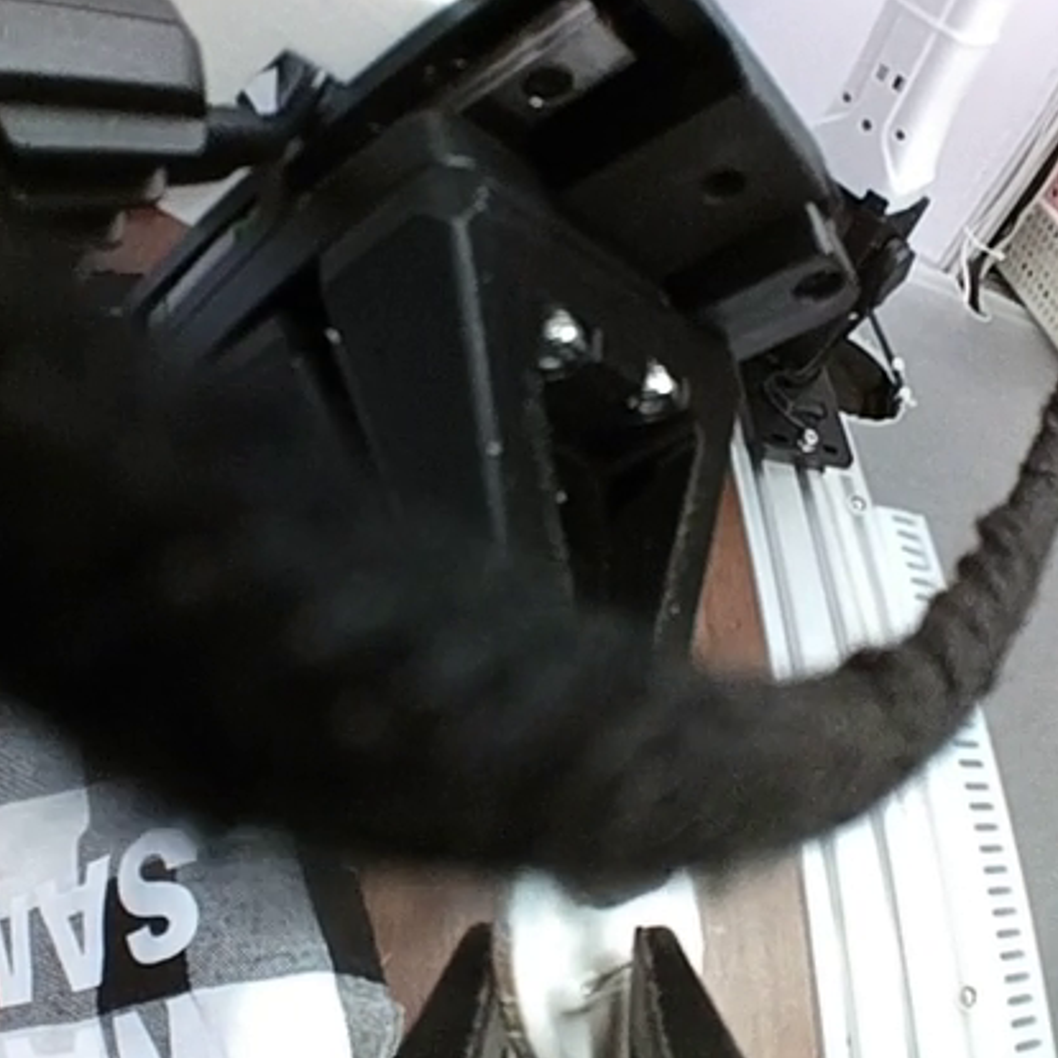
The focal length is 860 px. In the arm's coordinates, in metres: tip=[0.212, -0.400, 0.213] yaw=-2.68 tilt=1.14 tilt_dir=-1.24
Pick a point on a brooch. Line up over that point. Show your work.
Brooch: pixel (578, 1003)
Spot straight below the gripper: (570, 961)
Error right in the image: about -0.002 m
Error up in the image: about -0.007 m
Image right, in the arm's axes = (cos(yaw), sin(yaw)) = (cos(-2.68), sin(-2.68)) = (-0.895, -0.445)
Image up, in the arm's axes = (-sin(yaw), cos(yaw)) = (0.445, -0.895)
Move = error right * image right + error up * image up = -0.002 * (-0.895, -0.445) + (-0.007) * (0.445, -0.895) = (-0.001, 0.007) m
Target = tip + move = (0.212, -0.400) + (-0.001, 0.007) = (0.211, -0.393) m
Distance to move = sqrt((-0.001)^2 + 0.007^2) = 0.007 m
Lined up before moving (within 0.02 m)? 0.007 < 0.02, so yes
